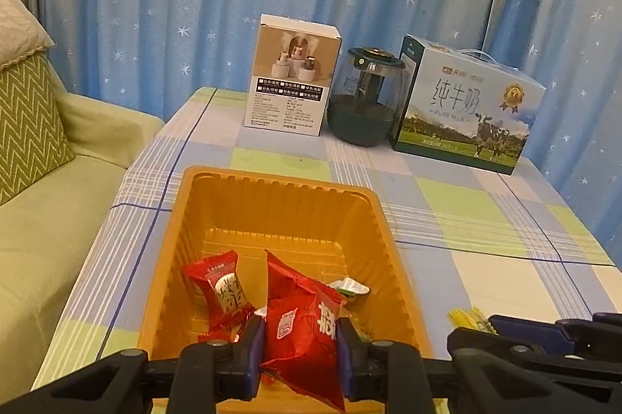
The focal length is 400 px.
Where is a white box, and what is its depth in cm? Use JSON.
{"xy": [295, 57], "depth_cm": 59.6}
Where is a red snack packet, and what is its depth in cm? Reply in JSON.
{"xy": [213, 273], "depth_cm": 32.7}
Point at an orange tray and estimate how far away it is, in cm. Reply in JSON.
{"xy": [327, 230], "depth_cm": 45.8}
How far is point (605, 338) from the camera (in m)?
0.149
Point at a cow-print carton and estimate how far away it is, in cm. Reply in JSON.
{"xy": [471, 111], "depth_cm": 65.9}
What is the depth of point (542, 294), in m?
0.463
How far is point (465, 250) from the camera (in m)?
0.503
